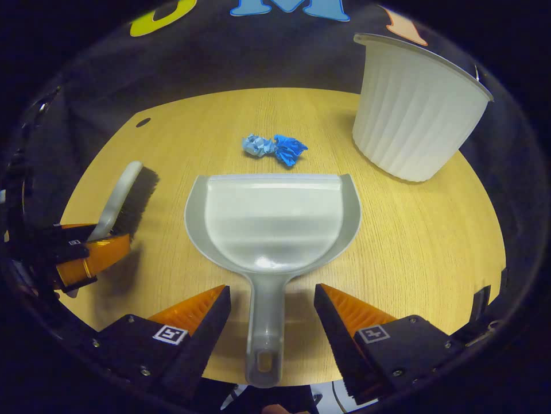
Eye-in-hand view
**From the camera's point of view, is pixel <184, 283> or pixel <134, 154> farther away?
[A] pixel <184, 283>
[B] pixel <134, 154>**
[B]

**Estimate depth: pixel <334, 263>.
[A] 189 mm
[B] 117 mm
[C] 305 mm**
[A]

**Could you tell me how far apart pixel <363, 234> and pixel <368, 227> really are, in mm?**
15 mm

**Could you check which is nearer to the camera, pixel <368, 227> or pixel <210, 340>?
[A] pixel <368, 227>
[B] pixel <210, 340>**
[B]

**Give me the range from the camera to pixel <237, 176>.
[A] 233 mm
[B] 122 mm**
[A]

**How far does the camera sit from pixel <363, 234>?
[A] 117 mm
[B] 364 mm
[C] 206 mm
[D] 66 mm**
[C]

